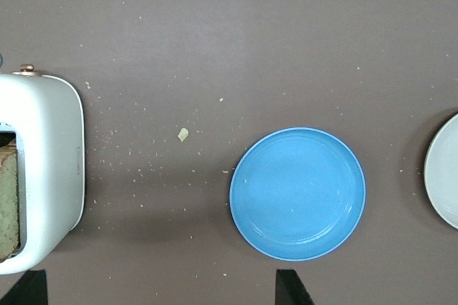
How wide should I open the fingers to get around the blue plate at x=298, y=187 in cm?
19.6 cm
